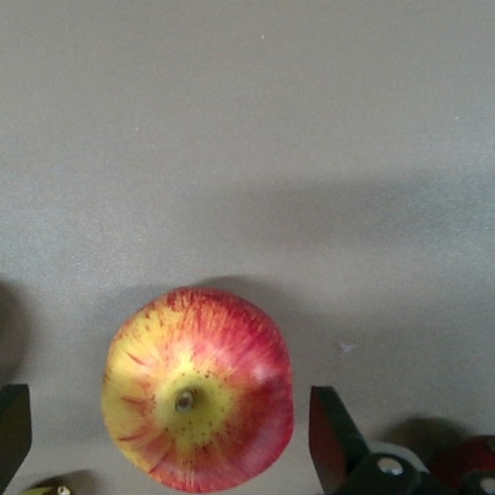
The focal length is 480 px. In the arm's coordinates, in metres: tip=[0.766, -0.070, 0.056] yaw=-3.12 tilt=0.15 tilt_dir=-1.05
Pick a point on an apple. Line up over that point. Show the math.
Apple: at (199, 389)
Spot straight below the gripper: (170, 412)
Gap right in the picture: about 0.010 m
Gap up in the picture: about 0.009 m
Picture right, in the arm's axes = (cos(yaw), sin(yaw)) = (cos(-3.12), sin(-3.12)) = (-1.000, -0.022)
Picture up, in the arm's axes = (-sin(yaw), cos(yaw)) = (0.022, -1.000)
Move = gap right * picture right + gap up * picture up = 0.010 * (-1.000, -0.022) + 0.009 * (0.022, -1.000) = (-0.010, -0.009) m
New position = tip + move = (0.766, -0.070) + (-0.010, -0.009) = (0.756, -0.079) m
Distance to move = sqrt((-0.010)^2 + (-0.009)^2) = 0.013 m
Lined up before the move (within 0.02 m)? 0.013 < 0.02, so yes
